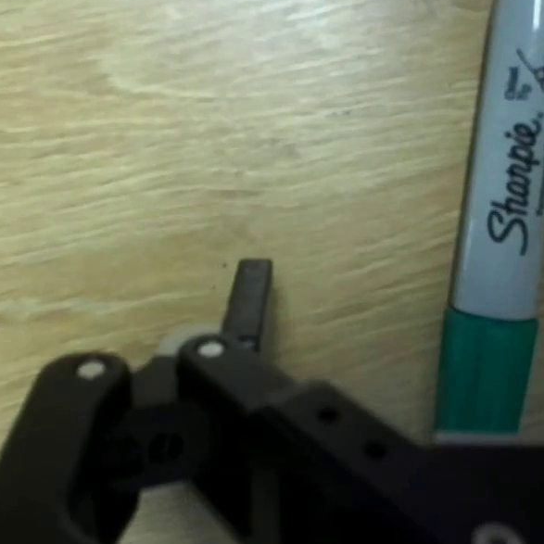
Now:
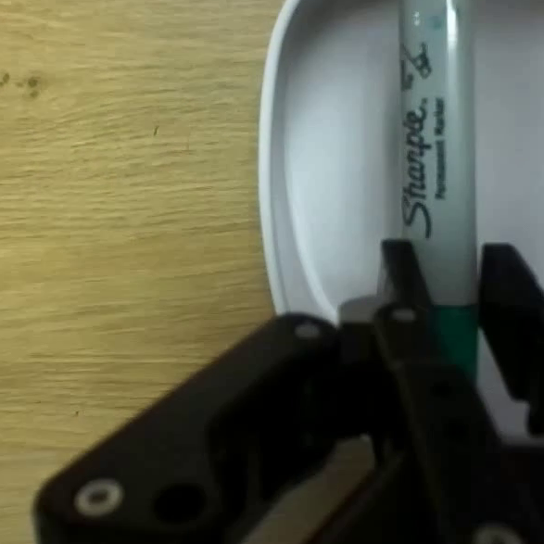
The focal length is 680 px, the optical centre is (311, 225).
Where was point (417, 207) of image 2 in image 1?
moved
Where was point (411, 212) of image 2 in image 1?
moved
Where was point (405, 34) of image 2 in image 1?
moved
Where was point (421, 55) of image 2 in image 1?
moved
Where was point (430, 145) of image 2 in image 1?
moved
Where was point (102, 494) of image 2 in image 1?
on the gripper
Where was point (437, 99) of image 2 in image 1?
moved
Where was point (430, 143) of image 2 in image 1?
moved
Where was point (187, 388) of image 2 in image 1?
on the gripper
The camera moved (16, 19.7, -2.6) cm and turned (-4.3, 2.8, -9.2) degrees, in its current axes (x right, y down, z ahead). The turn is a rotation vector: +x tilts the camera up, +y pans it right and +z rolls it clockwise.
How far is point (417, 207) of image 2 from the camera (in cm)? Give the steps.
In image 1: it moved, so can't triangulate
Estimated depth ≈ 16.6 cm
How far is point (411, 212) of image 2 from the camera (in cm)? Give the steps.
In image 1: it moved, so can't triangulate
Estimated depth ≈ 16.7 cm
